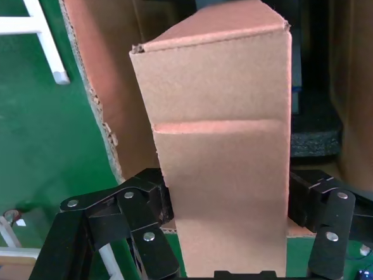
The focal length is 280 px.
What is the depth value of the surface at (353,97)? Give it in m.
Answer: Depth: 0.347 meters.
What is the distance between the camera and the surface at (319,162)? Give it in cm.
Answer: 45.7 centimeters, roughly.
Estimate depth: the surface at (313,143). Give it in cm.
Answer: The depth is 40.4 centimeters.
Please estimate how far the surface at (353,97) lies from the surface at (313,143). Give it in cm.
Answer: They're about 8.8 centimeters apart.
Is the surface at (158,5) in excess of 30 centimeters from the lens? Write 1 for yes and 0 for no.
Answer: 1
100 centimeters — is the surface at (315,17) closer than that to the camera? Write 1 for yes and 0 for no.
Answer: 1
